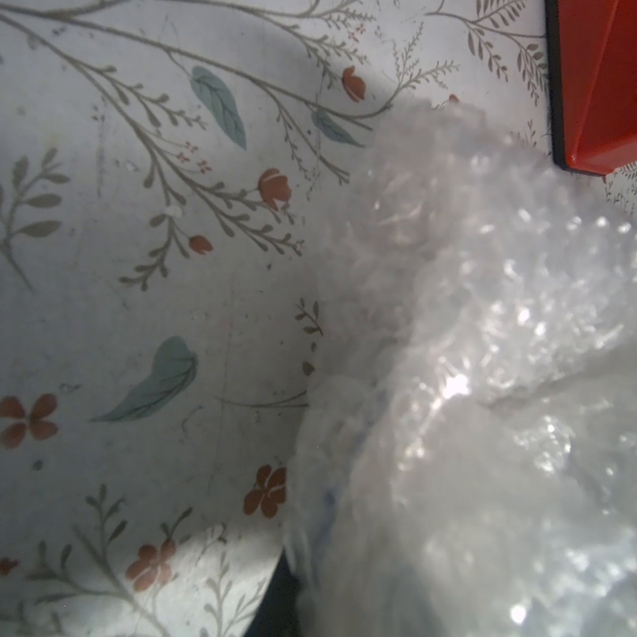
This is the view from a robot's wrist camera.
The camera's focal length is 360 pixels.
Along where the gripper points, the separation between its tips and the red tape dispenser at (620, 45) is 6 in.
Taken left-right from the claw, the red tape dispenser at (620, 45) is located 6 in to the right.
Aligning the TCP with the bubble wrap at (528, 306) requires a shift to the right.
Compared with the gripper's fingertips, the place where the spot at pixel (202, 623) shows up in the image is lower.
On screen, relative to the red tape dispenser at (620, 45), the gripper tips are lower.
